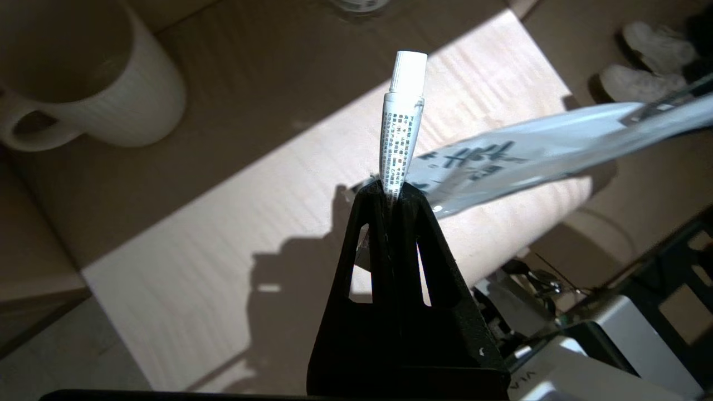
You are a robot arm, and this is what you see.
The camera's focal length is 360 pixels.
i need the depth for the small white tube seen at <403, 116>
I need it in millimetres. 109
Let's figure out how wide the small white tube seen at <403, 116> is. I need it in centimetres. 1.2
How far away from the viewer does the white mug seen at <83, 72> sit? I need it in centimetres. 27.4
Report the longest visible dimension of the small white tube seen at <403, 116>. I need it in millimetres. 47
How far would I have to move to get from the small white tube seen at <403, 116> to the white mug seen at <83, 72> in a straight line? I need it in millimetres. 287
